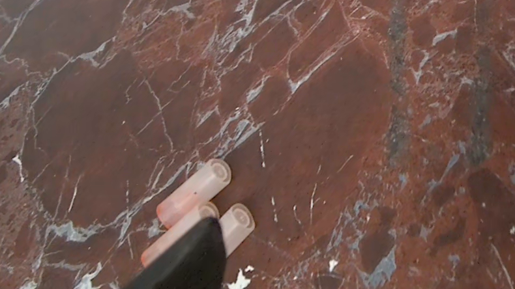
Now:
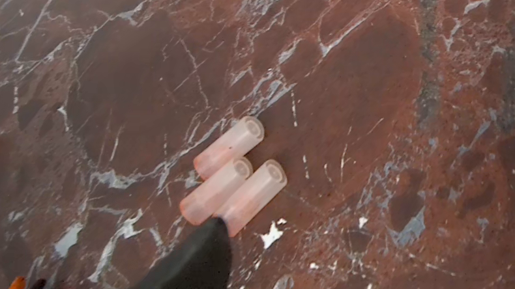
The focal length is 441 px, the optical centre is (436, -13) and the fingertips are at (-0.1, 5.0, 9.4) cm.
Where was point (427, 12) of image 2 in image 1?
[396, 45]
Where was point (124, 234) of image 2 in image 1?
out of view
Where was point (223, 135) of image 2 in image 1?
[189, 179]
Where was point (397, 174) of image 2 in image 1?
[367, 213]
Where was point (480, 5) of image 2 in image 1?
[448, 36]
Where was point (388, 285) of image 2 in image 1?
out of view
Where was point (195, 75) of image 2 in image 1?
[159, 117]
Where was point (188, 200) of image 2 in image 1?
[150, 251]
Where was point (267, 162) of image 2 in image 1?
[234, 206]
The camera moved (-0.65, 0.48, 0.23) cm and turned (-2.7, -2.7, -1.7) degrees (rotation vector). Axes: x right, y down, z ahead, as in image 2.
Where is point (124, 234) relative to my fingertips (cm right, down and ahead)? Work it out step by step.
Match in image 1: out of view, so can't triangulate
Depth by eye ~ 25.7 cm
Right of the camera ~ -18.2 cm
Down from the camera ~ 13.5 cm
From the fingertips = (right, down, depth) - fingertips = (-18.2, 13.5, 25.7) - (-0.1, 5.0, 9.4) = (-18.1, 8.5, 16.3) cm
Between the fingers? no
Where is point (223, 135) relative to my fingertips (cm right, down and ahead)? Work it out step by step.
Match in image 1: (189, 179)
Lens distortion: small, but non-square pixels can throw off triangulation
Depth by eye ~ 24.1 cm
Right of the camera ~ -11.6 cm
Down from the camera ~ 7.5 cm
From the fingertips = (right, down, depth) - fingertips = (-11.6, 7.5, 24.1) - (-0.1, 5.0, 9.4) = (-11.5, 2.5, 14.7) cm
Between the fingers? no
